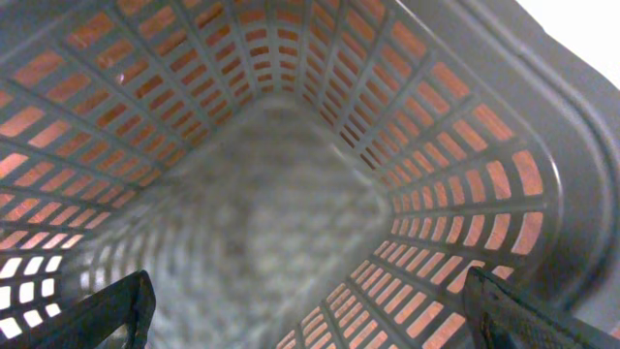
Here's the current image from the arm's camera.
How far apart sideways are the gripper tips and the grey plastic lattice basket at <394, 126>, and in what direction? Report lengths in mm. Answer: right: 72 millimetres
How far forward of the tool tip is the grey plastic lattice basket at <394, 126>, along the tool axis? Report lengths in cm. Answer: 19.2 centimetres
